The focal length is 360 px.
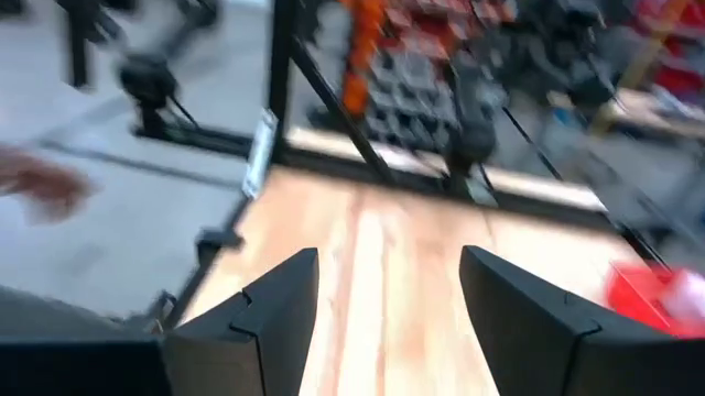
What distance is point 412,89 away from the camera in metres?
2.292

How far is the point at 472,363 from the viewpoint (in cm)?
41.3

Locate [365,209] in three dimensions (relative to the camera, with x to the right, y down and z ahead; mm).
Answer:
(20, 18, 628)

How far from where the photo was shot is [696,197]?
2529 mm

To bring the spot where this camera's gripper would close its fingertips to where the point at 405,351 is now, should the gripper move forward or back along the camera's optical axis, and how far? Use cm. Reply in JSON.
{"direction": "forward", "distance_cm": 30.1}

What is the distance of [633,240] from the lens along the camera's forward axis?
692mm

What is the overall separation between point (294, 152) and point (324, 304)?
362 mm

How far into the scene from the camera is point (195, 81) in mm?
3064

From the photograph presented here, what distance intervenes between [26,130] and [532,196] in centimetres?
251.1

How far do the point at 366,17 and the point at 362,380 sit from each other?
243.7 centimetres

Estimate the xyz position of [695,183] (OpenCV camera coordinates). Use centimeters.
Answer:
(243.4, -11.8, 250.6)

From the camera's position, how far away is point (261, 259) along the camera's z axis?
0.485 m

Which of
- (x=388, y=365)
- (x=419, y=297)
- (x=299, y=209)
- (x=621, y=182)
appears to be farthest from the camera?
(x=621, y=182)

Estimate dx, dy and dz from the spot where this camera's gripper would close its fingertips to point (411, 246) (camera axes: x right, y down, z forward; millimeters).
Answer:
(81, 57, 457)

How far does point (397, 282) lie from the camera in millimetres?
498

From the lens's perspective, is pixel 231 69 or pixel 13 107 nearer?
pixel 13 107

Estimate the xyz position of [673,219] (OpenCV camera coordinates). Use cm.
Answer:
(239.6, 14.9, 263.4)

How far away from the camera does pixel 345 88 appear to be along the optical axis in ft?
8.767

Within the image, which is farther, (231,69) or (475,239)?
(231,69)

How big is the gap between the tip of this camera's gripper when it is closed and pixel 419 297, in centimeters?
39.8

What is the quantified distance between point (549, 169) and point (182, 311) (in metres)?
3.136

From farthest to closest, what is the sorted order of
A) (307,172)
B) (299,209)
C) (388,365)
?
(307,172)
(299,209)
(388,365)

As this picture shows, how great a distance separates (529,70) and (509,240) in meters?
0.319

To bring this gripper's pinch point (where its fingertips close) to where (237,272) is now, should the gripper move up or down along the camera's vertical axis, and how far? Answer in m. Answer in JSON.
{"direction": "down", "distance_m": 0.076}

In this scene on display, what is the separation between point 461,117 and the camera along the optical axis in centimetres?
65.7

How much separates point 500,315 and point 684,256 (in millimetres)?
3139

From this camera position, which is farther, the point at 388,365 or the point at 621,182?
the point at 621,182
